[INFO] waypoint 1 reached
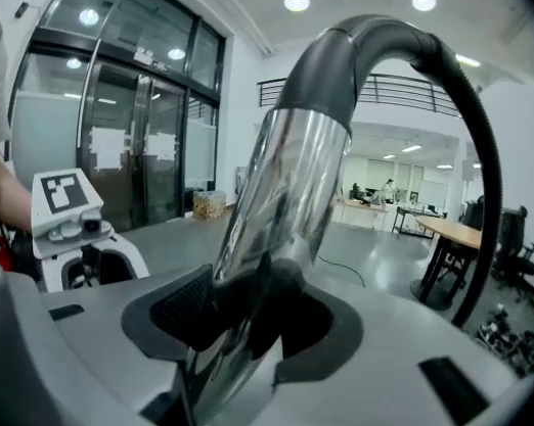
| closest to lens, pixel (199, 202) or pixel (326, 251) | pixel (326, 251) |
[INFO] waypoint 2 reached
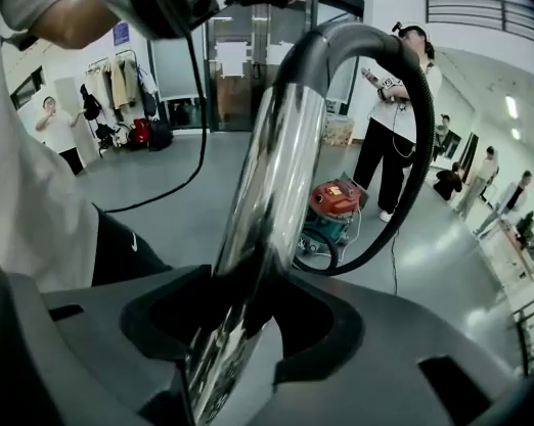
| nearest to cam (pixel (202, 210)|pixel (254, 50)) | pixel (202, 210) |
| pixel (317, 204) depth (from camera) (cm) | 89 |
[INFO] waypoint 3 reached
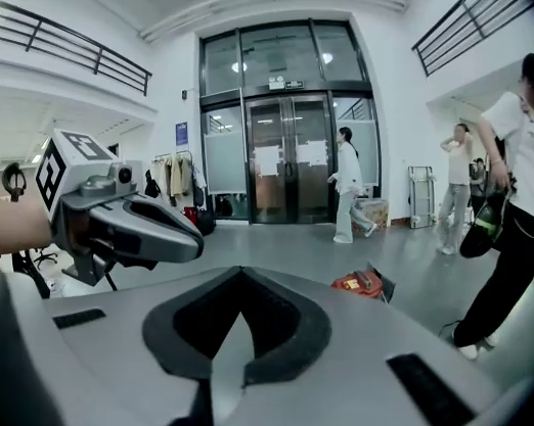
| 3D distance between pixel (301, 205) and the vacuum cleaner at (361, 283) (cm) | 235 |
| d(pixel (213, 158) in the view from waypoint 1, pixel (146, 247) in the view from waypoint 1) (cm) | 245 |
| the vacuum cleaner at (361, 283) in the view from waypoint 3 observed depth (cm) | 80 |
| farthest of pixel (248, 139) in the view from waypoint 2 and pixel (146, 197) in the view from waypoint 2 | pixel (248, 139) in the view from waypoint 2 |
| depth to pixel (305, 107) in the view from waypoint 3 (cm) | 253 |
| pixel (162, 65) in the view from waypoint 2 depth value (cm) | 147 |
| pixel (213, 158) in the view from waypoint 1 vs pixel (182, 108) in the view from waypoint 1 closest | pixel (182, 108) in the view from waypoint 1 |
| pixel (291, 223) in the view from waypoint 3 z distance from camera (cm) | 320 |
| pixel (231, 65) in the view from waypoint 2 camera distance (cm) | 176 |
